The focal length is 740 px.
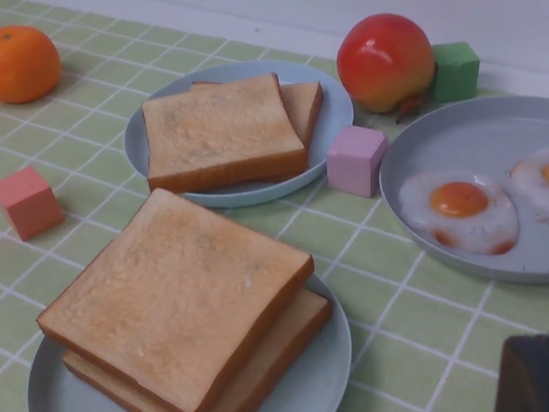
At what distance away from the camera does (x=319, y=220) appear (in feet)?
1.729

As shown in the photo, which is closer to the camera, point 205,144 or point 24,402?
point 24,402

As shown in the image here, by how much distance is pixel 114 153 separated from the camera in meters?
0.618

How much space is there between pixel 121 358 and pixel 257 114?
0.242 metres

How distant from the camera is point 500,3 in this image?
2.051ft

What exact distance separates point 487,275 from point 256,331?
0.152m

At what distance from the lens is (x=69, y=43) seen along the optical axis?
77.4 centimetres

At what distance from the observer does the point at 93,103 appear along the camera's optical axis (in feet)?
2.237

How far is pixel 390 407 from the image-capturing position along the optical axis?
16.02 inches

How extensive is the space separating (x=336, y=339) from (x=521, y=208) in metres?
0.168

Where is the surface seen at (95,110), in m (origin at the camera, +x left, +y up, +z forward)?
(0.162, 0.087, 0.671)

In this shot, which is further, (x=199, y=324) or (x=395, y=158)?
(x=395, y=158)

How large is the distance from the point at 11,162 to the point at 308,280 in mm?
305

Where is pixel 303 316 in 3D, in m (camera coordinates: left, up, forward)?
(-0.016, -0.064, 0.428)

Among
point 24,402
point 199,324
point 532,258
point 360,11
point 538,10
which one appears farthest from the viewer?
point 360,11

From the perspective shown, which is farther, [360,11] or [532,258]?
[360,11]

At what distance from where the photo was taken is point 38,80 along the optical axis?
67.7 cm

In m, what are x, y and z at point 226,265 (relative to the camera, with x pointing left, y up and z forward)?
(0.028, -0.034, 0.428)

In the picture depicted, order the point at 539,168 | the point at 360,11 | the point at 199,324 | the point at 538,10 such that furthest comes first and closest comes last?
the point at 360,11
the point at 538,10
the point at 539,168
the point at 199,324

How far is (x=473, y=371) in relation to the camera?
1.373ft

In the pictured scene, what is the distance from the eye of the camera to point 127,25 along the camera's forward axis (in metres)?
0.791

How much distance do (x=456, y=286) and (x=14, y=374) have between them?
27.8cm

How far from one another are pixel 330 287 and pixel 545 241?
141mm
